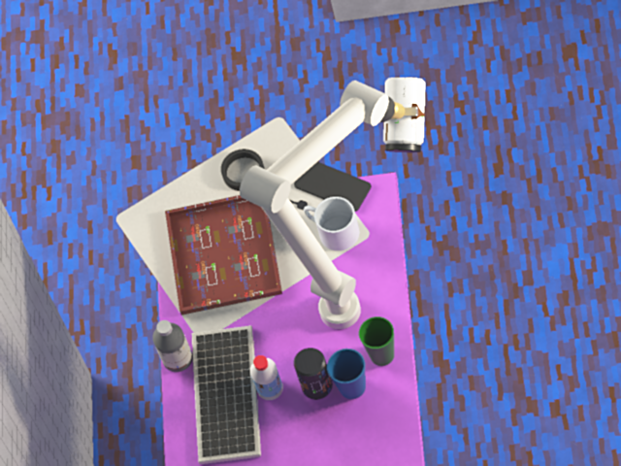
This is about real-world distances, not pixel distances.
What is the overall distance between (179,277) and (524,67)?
1.488 meters

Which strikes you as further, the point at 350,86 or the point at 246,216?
the point at 246,216

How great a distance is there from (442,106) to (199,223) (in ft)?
4.014

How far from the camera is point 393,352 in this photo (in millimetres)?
5066

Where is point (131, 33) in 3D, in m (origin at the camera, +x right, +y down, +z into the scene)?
(-0.486, -0.542, 6.592)

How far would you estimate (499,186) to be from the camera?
620.1 cm

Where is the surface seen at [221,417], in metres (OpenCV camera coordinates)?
(-0.185, 0.386, 5.066)

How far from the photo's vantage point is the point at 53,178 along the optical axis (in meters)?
6.405

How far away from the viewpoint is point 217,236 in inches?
208.37

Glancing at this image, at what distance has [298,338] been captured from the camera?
5.149 m

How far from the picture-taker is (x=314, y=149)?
460.1 centimetres

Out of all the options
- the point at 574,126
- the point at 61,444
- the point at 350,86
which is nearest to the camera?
the point at 350,86

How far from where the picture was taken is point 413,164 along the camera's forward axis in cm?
626.9

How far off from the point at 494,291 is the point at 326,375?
1142 millimetres

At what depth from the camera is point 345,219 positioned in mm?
5266

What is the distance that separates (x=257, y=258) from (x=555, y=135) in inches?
50.52

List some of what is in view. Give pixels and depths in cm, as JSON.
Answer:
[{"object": "cup", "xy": [377, 340], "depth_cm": 509.4}, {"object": "mug", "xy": [335, 223], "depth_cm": 526.5}]

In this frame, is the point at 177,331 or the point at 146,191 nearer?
the point at 177,331
